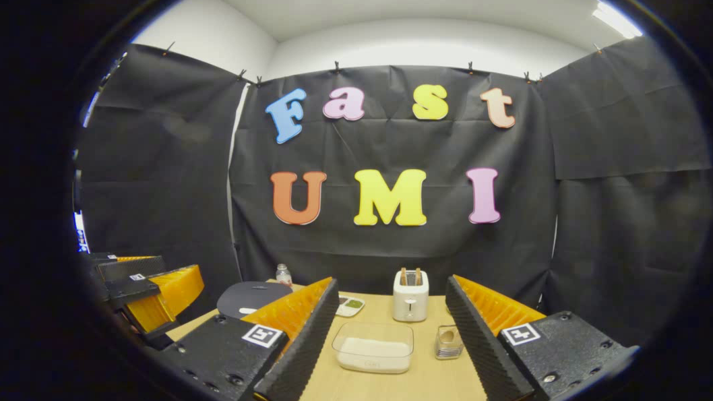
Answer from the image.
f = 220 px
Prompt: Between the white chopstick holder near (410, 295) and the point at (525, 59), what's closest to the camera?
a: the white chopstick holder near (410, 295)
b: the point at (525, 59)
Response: a

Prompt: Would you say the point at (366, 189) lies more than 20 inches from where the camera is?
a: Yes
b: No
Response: a

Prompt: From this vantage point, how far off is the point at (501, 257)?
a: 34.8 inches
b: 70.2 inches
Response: a

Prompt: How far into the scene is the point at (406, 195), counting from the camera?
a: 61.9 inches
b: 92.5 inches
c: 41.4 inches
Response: c

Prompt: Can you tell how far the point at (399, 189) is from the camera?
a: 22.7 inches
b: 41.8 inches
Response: b

